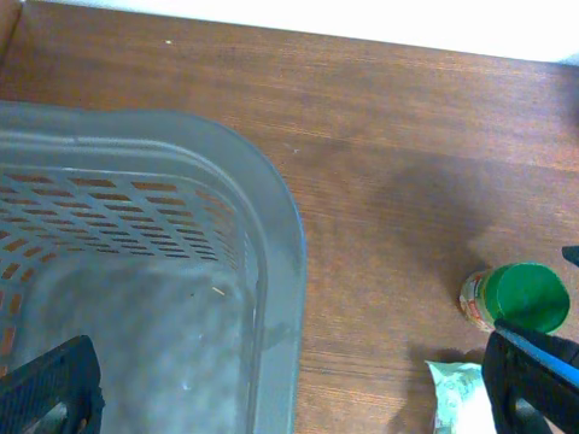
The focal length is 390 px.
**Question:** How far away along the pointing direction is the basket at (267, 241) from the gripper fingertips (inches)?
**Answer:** ~2.9 inches

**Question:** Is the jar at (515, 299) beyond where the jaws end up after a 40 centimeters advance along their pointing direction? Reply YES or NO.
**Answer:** NO

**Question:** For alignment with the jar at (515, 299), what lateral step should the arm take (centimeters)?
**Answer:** right 20.2 centimeters

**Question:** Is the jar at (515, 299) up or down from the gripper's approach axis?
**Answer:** down

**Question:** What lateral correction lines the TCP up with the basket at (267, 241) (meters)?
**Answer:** left 0.011 meters

